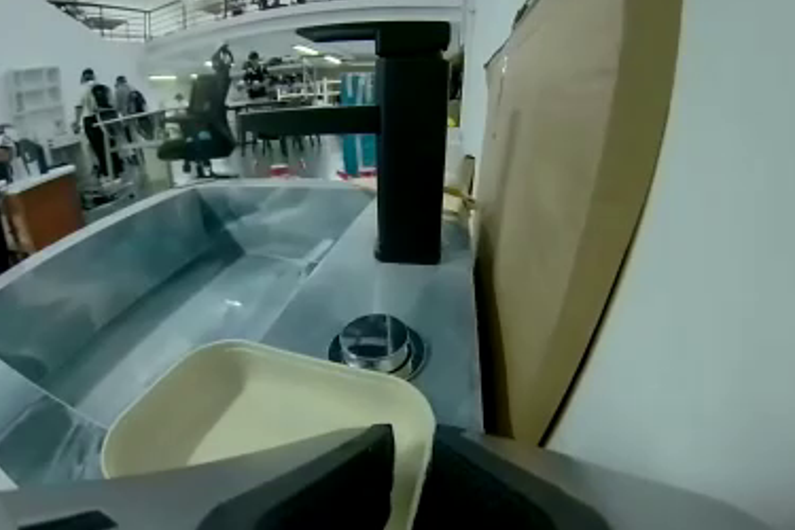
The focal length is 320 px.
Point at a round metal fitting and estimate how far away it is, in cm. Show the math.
Location: (376, 340)
Opposite edges: (338, 334), (422, 351)
Size in pixels = sqrt((422 - 338)^2 + (351 - 334)^2) = 86 px
Physical size ≈ 4.5 cm
Depth = focal length * physical size / size in pixels = 320 * 4.5 / 86 = 16.7 cm
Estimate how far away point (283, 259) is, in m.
0.521
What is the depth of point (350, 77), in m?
2.275
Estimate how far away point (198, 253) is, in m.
0.517
